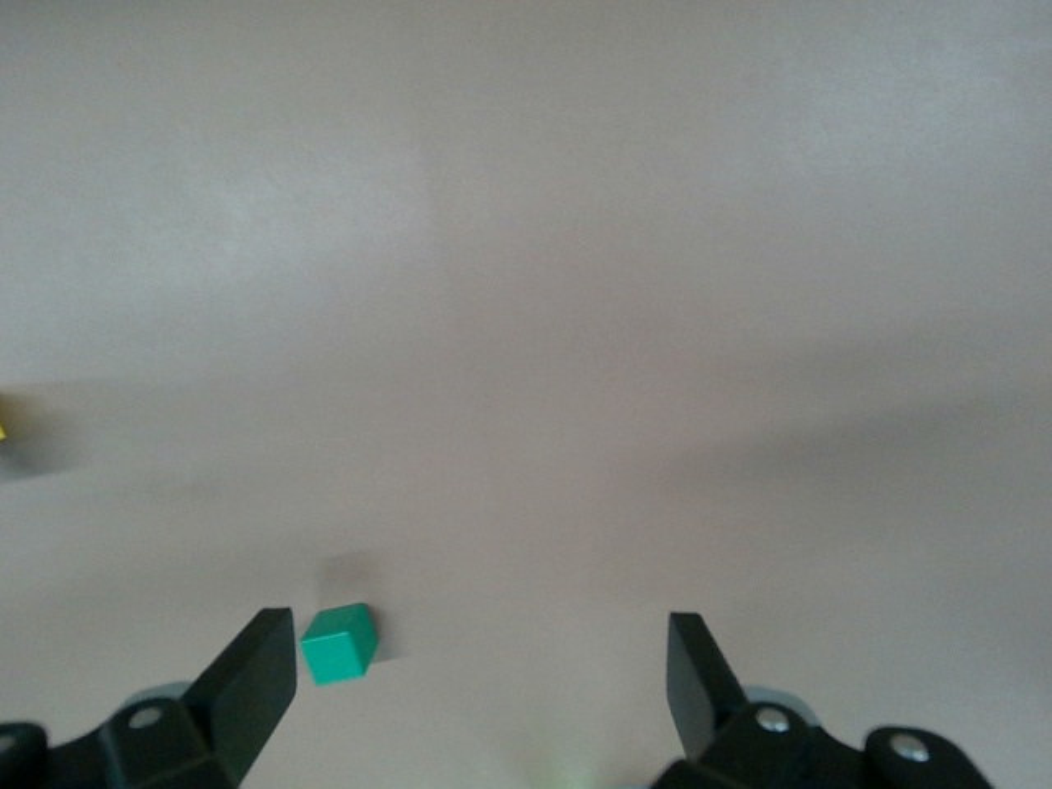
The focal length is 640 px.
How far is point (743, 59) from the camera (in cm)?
48.7
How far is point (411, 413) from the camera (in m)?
0.562
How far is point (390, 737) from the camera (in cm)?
63.6
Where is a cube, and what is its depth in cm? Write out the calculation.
Position in the image: (337, 645)
Opposite edges: (332, 608), (347, 679)
Span in pixels = √((347 − 332)² + (679 − 608)²) = 73 px
True span ≈ 6.5 cm
Distance = focal length × true span / span in pixels = 640 × 6.5 / 73 = 57.0 cm
